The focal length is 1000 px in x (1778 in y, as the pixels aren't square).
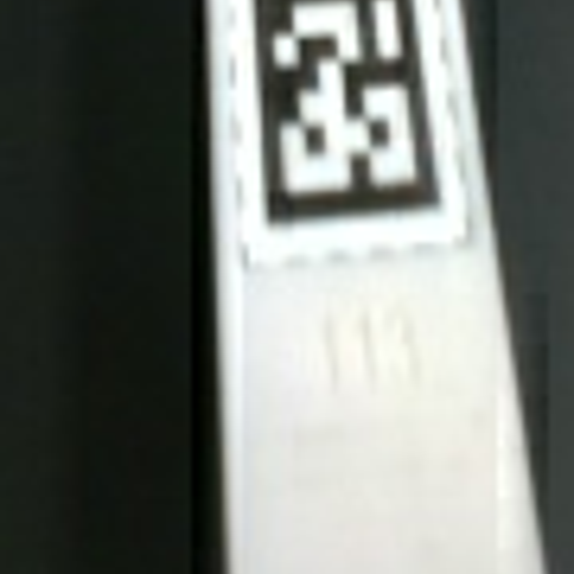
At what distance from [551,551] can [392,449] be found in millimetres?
40

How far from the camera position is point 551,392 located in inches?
5.51

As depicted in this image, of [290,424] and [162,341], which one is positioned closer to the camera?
[290,424]

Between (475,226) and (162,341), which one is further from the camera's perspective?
(162,341)

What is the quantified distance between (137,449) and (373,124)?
0.043 meters

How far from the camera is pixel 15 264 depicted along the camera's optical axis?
0.474 feet

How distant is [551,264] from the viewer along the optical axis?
0.146 meters

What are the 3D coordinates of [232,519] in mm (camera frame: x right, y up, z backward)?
(-5, -13, -100)

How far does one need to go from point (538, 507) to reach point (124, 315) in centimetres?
5.8

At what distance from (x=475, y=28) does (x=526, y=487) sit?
2.65 inches

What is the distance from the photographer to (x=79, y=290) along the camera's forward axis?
0.470 ft

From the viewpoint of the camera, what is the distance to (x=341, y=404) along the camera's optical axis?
4.09 inches

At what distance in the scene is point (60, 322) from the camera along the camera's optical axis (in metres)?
0.142

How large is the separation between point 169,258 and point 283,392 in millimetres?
45

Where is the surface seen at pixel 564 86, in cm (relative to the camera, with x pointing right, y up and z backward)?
(4.3, 1.8, -15.6)

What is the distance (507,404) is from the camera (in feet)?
0.343

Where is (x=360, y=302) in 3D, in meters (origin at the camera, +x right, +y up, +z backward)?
(0.008, -0.001, -0.108)

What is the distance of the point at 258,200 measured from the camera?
111 millimetres

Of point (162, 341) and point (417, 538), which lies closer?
point (417, 538)

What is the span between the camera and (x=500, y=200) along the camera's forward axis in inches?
5.88
